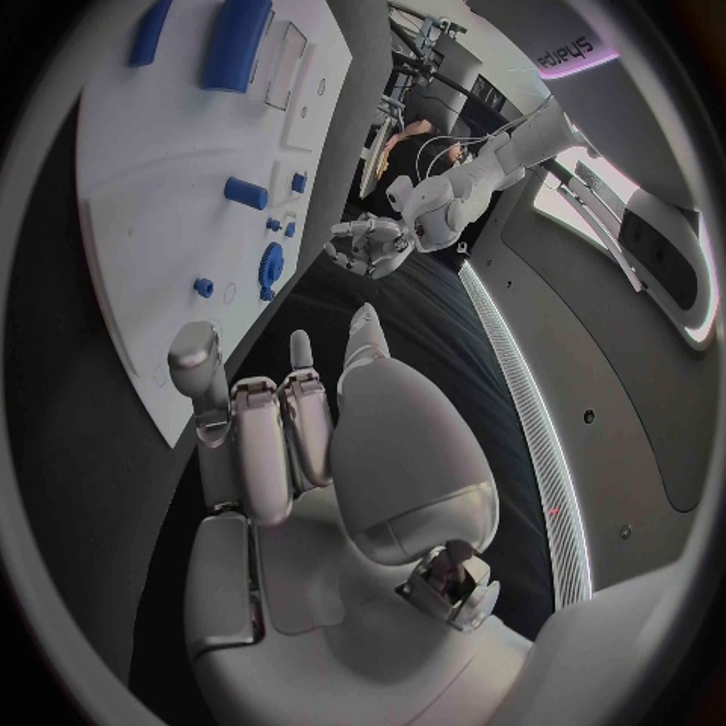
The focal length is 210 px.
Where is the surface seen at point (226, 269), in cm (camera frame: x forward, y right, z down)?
(18.0, -13.7, -7.8)

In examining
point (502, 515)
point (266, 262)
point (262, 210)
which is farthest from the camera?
point (502, 515)

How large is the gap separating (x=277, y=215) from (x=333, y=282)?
0.865 metres

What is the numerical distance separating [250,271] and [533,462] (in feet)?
4.754

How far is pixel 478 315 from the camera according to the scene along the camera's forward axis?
2016mm

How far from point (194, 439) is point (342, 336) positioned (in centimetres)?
70.8

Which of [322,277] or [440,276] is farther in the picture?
[440,276]

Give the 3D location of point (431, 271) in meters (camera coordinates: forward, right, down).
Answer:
(2.199, 0.871, -0.857)

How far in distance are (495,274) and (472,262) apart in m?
0.712

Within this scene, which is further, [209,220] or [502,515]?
[502,515]

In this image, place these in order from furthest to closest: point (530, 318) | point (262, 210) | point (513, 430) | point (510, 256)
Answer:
1. point (510, 256)
2. point (530, 318)
3. point (513, 430)
4. point (262, 210)

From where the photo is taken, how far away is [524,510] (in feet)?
2.302

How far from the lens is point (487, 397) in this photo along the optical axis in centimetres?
113.2

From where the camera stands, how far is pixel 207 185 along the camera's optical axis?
0.106 meters

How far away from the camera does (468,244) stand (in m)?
2.664

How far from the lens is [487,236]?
7.741 feet

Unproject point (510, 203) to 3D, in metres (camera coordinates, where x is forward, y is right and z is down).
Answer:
(1.934, 2.040, -1.702)

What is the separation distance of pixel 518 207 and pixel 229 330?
3019 millimetres

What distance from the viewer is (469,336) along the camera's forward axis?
5.060ft

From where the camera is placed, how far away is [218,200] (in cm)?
12.4

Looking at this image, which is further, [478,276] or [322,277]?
[478,276]

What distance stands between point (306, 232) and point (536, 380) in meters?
1.665

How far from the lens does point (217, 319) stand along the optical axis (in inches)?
8.04
